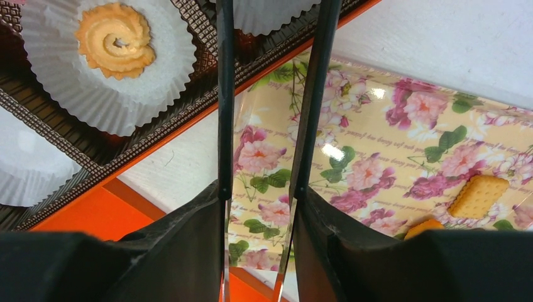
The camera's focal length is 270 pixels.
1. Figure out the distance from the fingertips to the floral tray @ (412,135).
0.135 metres
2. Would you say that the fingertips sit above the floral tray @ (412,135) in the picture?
no
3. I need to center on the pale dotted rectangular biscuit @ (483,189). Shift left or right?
right
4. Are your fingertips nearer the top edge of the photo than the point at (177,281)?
yes
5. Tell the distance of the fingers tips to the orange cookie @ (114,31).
0.117 metres
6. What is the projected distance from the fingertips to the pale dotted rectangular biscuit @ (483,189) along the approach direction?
0.042 metres
